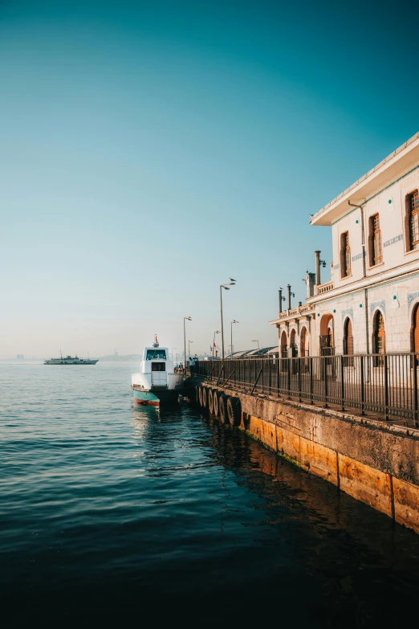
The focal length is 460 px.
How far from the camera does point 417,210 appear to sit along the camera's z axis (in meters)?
15.7

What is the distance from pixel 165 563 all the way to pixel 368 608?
108 inches

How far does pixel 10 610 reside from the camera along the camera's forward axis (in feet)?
17.3

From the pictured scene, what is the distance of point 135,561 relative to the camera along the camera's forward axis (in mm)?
6516

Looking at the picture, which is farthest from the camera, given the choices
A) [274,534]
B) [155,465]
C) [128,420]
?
[128,420]

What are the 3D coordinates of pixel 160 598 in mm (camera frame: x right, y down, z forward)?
(-601, 3447, 5551)

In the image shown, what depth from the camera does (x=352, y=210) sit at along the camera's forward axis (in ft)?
65.9

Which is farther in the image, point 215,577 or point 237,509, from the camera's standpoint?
point 237,509

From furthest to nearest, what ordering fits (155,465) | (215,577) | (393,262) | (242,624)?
(393,262)
(155,465)
(215,577)
(242,624)

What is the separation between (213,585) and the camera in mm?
5855

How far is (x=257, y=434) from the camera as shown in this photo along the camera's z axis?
16047mm

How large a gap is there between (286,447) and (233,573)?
6795 millimetres

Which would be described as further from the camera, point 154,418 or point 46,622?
point 154,418

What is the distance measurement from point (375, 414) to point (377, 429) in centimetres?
124

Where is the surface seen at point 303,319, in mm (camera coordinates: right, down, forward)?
(7643, 390, 36969)

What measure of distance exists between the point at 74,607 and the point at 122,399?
3344 cm

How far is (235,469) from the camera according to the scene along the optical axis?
12188 mm

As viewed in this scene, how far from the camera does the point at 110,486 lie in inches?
419

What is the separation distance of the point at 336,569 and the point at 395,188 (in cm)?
1410

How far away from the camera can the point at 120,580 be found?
5977mm

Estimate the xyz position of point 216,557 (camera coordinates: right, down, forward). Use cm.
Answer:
(10, 356, 670)

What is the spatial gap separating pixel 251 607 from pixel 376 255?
618 inches
